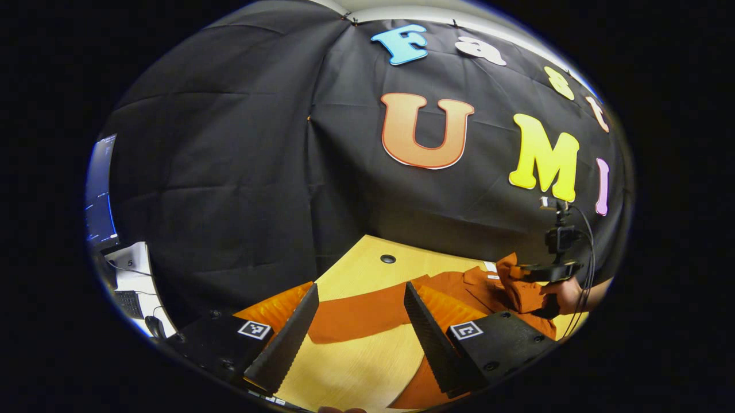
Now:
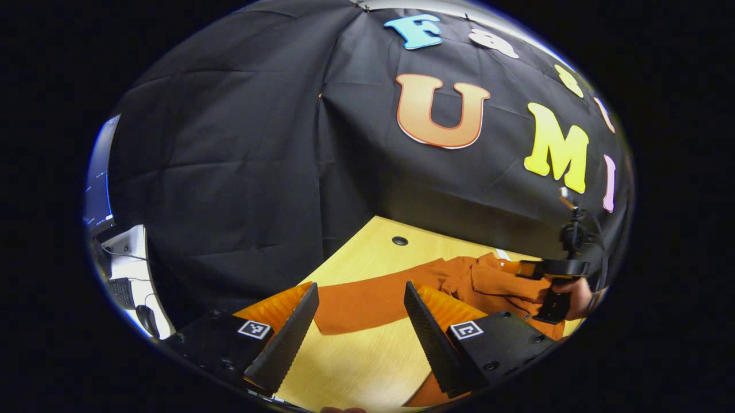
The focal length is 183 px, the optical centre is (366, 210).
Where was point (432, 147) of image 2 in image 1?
[416, 169]
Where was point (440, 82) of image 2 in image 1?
[424, 100]
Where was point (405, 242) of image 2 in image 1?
[393, 260]
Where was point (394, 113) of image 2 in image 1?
[379, 135]
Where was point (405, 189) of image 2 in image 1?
[391, 208]
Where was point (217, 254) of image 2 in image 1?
[216, 272]
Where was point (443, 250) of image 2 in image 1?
[429, 266]
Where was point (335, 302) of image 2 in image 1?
[325, 316]
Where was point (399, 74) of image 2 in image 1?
[384, 94]
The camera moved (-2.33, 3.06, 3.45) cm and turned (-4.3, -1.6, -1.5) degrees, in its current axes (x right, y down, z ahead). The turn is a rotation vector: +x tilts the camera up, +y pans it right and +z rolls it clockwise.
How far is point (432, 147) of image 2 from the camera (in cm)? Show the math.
Match in image 1: (416, 169)
Lens distortion: too large to triangulate
Estimated depth ~ 52.4 cm
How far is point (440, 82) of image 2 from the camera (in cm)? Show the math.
Match in image 1: (424, 100)
Lens distortion: too large to triangulate
Estimated depth ~ 44.1 cm
